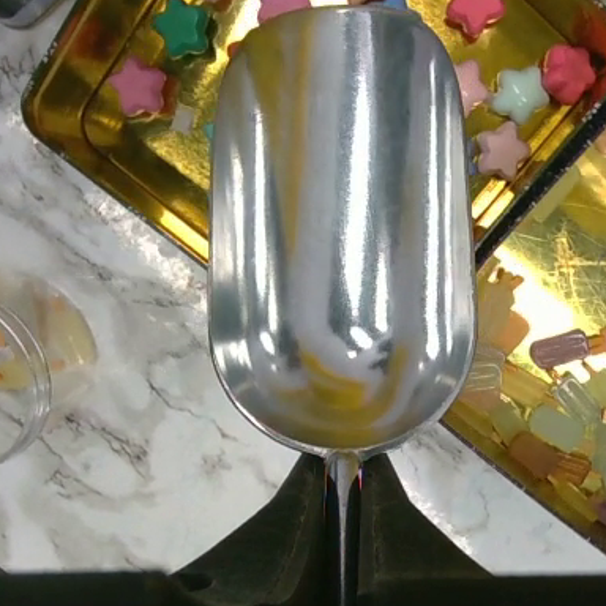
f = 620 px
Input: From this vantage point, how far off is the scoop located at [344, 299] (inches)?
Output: About 5.0 inches.
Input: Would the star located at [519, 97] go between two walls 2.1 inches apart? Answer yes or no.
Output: Yes.
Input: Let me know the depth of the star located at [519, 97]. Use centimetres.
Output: About 26.0 centimetres.
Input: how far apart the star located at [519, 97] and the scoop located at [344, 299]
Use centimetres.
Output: About 18.2 centimetres.
